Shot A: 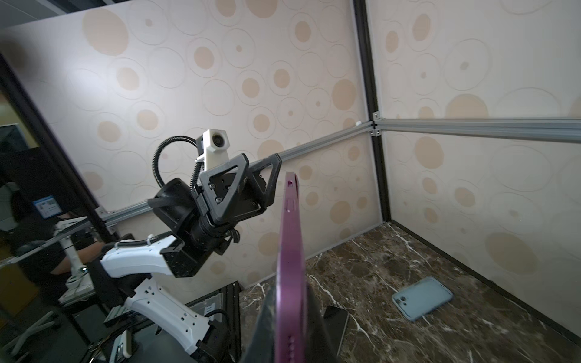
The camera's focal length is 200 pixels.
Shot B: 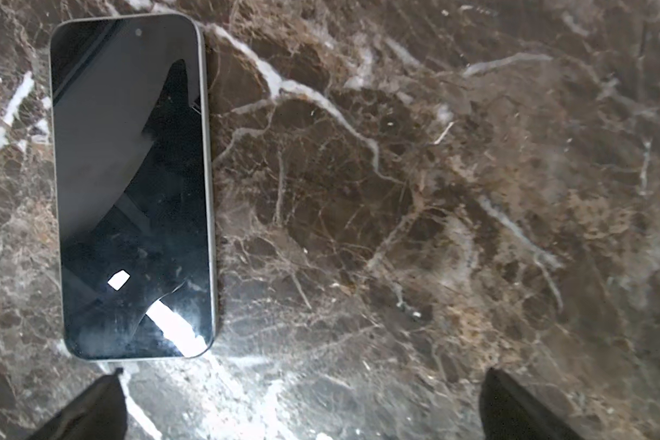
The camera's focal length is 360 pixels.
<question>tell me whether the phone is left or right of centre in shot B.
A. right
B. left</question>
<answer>B</answer>
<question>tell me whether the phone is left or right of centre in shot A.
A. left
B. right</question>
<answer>B</answer>
